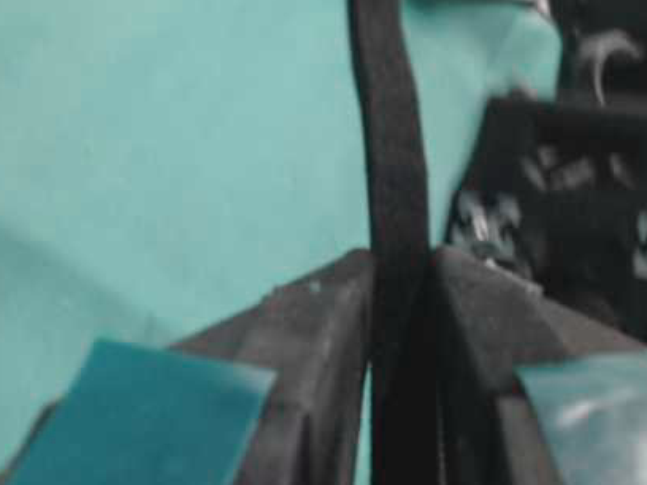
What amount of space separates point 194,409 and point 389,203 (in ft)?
0.233

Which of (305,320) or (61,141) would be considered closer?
(305,320)

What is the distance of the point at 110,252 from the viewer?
1.252 ft

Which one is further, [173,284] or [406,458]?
[173,284]

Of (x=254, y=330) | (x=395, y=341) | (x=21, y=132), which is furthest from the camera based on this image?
(x=21, y=132)

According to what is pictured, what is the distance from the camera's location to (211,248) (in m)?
0.413

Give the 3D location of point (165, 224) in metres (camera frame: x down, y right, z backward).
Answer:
(-0.007, -0.063, -0.404)

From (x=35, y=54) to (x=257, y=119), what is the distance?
106mm

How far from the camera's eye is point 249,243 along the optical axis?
427 mm

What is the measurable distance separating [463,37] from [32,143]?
0.315 metres

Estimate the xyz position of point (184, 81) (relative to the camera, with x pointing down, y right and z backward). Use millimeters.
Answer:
(-72, -62, -453)

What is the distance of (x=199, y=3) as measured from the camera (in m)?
0.487

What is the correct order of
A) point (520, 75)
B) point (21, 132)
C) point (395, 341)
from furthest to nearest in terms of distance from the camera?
point (520, 75) > point (21, 132) > point (395, 341)

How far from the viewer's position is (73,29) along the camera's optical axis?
0.429 metres

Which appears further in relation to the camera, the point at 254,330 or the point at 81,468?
the point at 254,330

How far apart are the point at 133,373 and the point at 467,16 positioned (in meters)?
0.573

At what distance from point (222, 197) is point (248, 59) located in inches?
3.54

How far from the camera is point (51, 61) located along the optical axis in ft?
1.354

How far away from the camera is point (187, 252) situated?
1.325 ft

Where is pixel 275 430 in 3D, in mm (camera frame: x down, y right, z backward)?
(15, -4, -79)

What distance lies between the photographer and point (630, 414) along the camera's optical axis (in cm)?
7.9

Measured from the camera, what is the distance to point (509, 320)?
0.107 m

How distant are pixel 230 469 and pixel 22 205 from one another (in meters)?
0.313
